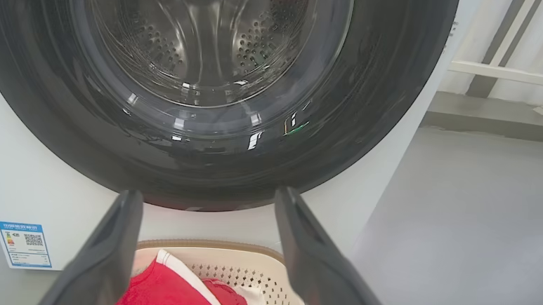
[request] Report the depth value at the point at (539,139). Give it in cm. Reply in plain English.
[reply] Approximately 160.0 centimetres.
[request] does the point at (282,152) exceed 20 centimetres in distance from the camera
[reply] yes
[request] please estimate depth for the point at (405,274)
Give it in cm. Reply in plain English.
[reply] Roughly 76.9 centimetres from the viewpoint.
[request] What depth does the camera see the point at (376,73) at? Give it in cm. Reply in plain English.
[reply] 39.6 centimetres from the camera.
